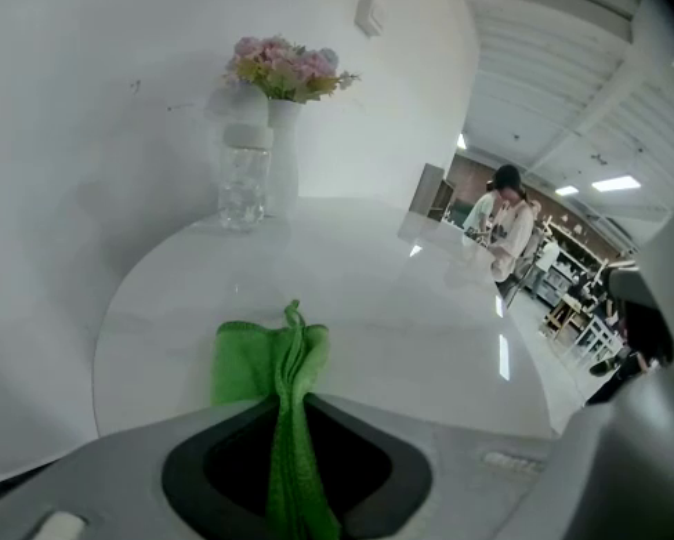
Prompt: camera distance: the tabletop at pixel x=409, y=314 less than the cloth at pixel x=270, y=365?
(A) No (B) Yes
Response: (A) No

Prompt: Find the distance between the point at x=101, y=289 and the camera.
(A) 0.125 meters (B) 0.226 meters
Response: (B) 0.226 meters

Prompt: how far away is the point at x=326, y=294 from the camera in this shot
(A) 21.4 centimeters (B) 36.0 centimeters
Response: (A) 21.4 centimeters

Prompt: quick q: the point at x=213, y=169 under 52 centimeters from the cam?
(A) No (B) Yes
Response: (B) Yes

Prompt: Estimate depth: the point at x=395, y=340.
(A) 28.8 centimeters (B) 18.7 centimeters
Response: (B) 18.7 centimeters

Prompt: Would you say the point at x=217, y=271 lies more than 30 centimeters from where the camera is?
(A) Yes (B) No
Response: (B) No

